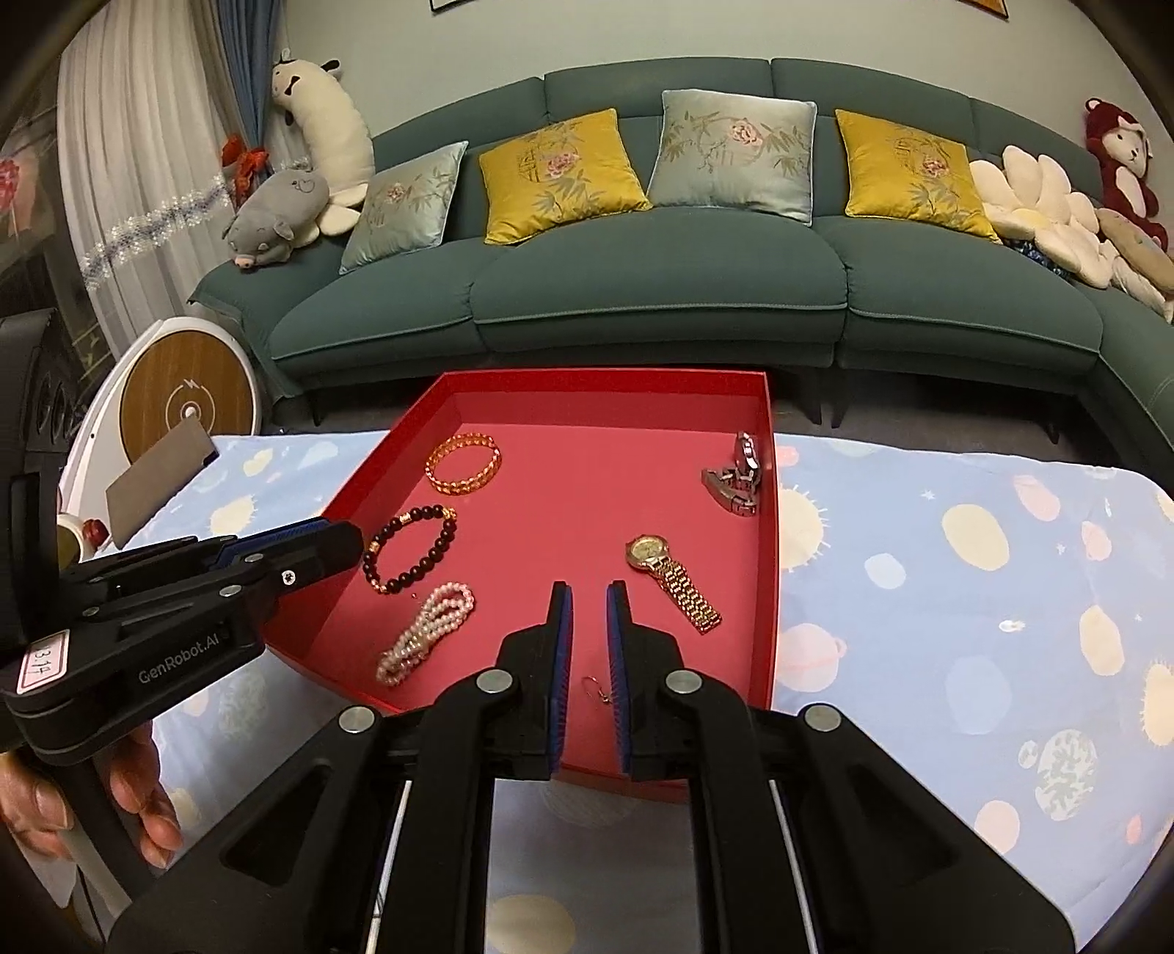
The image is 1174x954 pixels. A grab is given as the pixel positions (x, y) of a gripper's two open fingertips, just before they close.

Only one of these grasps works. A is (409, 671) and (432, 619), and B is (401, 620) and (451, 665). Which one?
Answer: B

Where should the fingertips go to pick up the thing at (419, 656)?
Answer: [[406, 619], [449, 660]]

